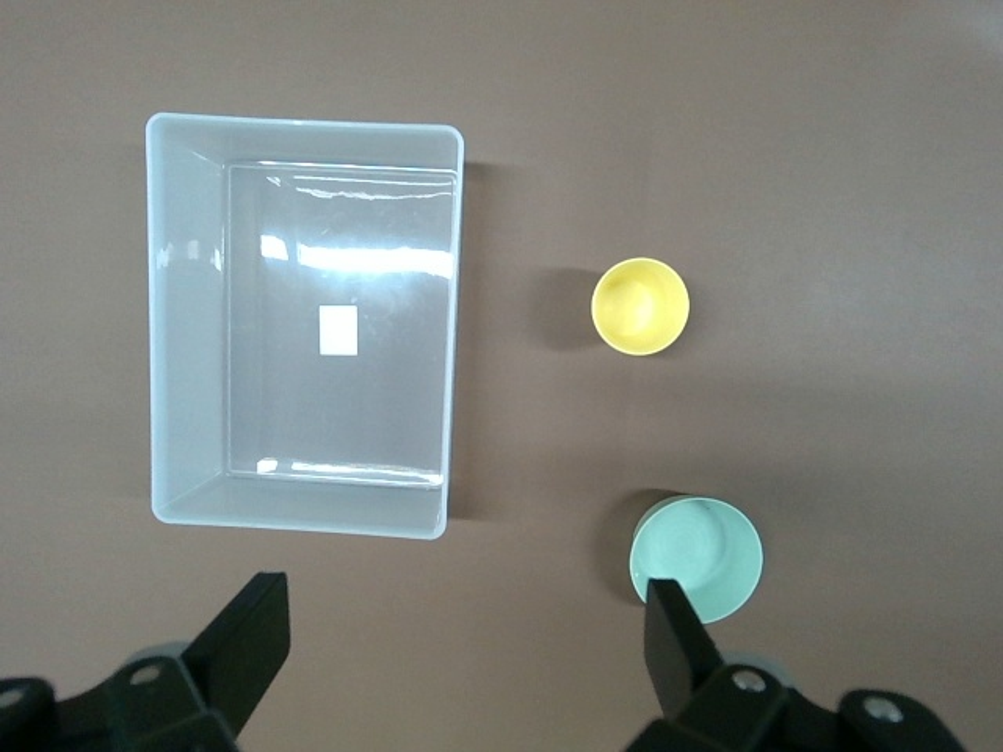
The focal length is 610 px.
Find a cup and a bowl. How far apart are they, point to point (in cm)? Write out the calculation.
Cup: at (641, 306), depth ~ 55.1 cm
Bowl: at (698, 558), depth ~ 58.7 cm
Difference across the image ~ 24.8 cm
Depth difference = 58.7 - 55.1 = 3.6 cm
Straight-line distance = sqrt(difference across the image**2 + depth difference**2) = sqrt(24.8**2 + 3.6**2) = 25.1 cm
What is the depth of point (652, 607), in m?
0.143
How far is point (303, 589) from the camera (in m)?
0.599
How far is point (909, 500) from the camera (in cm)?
57.6
